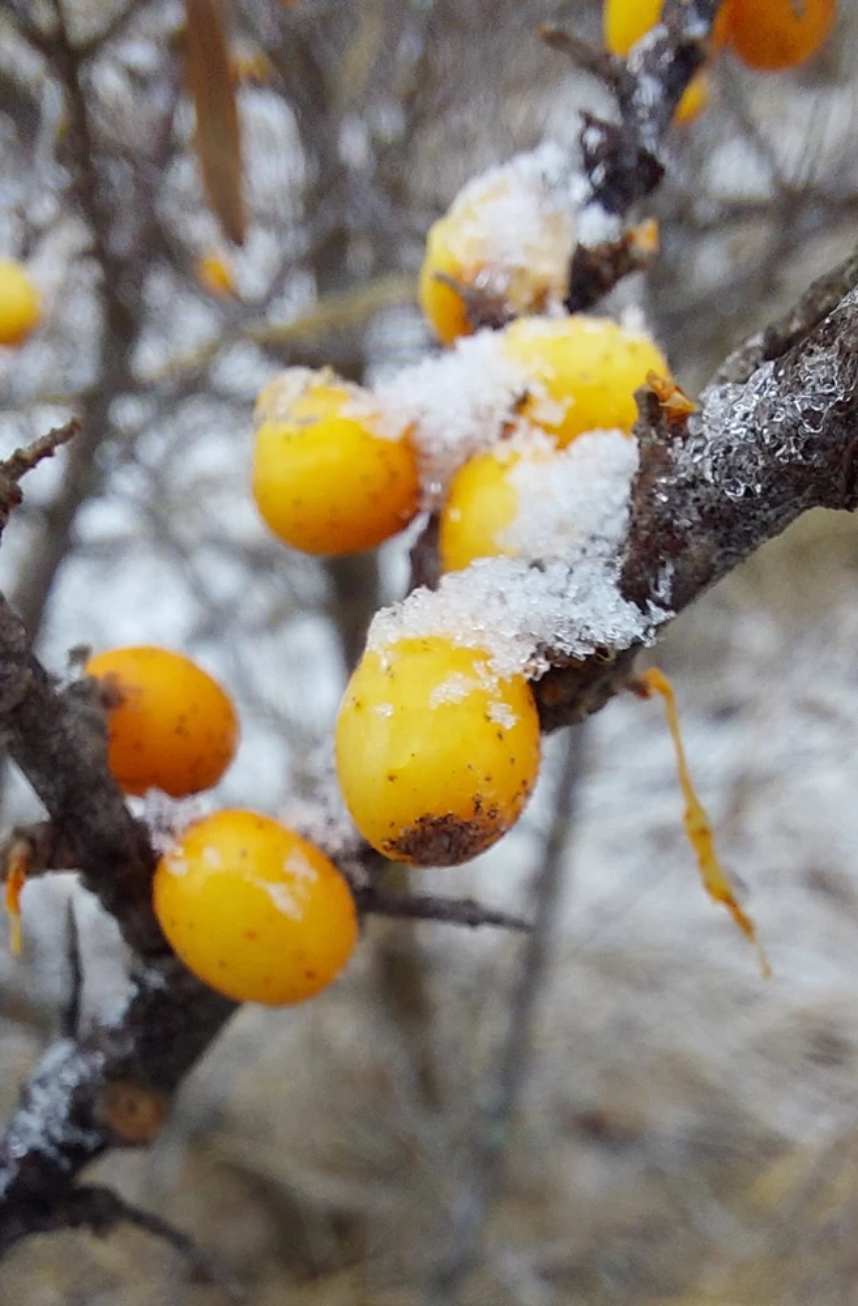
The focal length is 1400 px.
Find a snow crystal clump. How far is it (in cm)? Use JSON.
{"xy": [523, 614], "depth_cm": 5.2}
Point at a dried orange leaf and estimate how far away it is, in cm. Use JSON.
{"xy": [699, 816], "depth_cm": 6.2}
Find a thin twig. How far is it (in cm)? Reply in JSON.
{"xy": [436, 909], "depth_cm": 6.2}
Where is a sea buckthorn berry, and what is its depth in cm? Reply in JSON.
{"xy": [436, 750], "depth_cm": 5.0}
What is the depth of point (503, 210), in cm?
6.5
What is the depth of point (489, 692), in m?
0.051
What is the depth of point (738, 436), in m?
0.048
